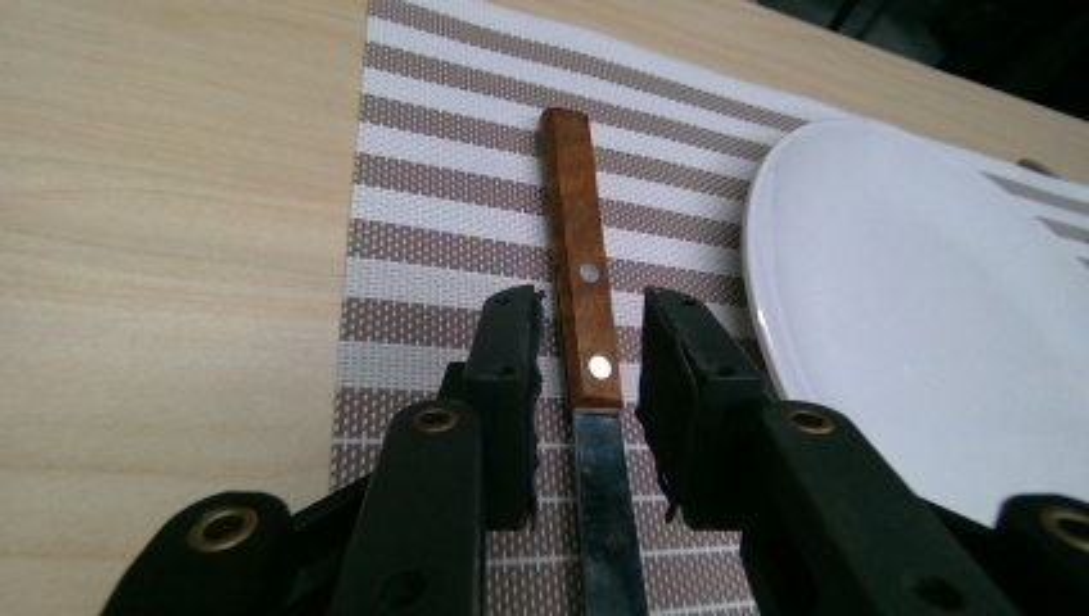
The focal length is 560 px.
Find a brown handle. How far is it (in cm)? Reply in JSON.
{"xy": [592, 355], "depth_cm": 14.0}
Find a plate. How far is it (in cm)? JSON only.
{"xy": [918, 288], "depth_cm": 21.1}
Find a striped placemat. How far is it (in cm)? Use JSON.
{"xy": [471, 65], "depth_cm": 18.5}
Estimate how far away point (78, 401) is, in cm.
10.5
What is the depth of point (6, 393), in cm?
10.2
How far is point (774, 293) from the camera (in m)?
0.164
